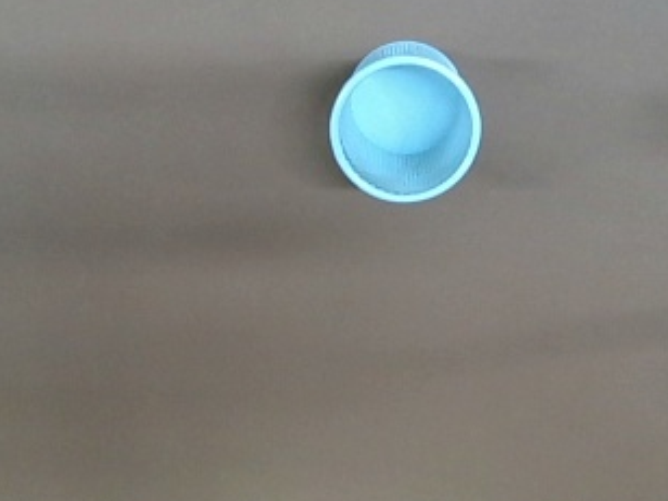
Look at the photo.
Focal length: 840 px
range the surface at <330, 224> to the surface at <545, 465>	0.270m
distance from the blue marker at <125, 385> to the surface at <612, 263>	blue marker not visible
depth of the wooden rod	no wooden rod in view
